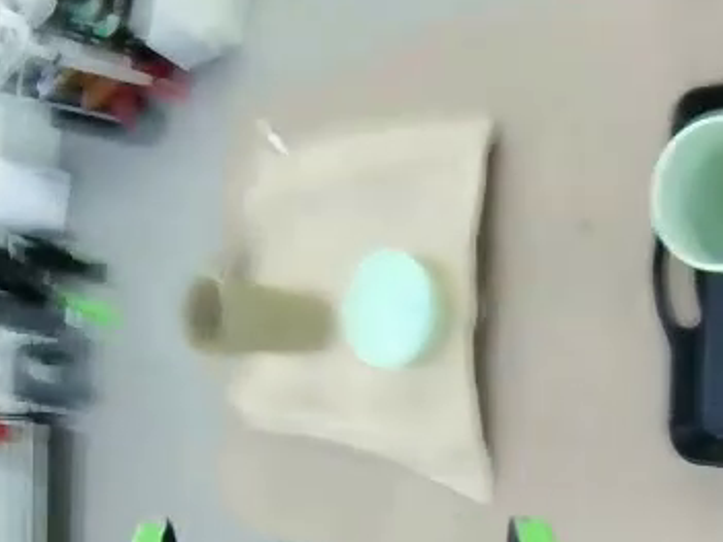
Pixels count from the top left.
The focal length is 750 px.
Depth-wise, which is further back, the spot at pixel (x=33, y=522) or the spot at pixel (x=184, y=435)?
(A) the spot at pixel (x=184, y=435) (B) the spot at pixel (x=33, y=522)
B
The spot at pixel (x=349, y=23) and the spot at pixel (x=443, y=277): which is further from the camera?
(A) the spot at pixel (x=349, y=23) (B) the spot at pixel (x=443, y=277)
A
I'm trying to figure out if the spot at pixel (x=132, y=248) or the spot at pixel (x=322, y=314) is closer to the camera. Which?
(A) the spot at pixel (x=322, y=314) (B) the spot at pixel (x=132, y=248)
A
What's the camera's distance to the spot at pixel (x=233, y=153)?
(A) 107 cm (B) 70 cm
A
